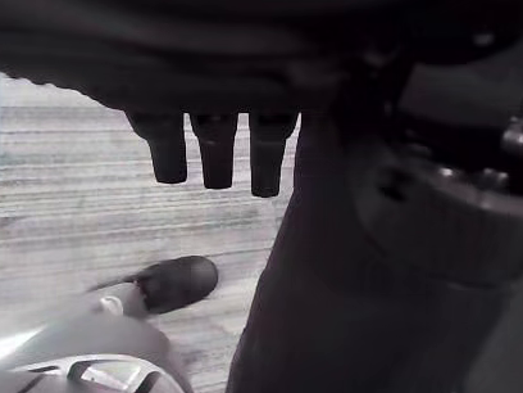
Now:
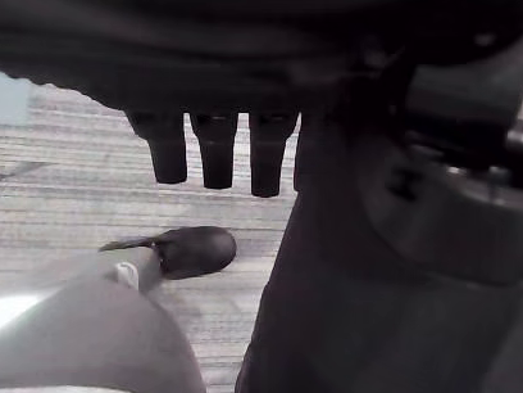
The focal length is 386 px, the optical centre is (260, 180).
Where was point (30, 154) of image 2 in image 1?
moved
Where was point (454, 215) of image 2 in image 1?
[443, 218]
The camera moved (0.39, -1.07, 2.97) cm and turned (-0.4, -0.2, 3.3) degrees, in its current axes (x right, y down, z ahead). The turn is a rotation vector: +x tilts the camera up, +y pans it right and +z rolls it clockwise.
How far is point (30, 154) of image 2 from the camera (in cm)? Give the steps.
Match in image 1: it moved, so can't triangulate
Depth by eye ≈ 5.3 cm
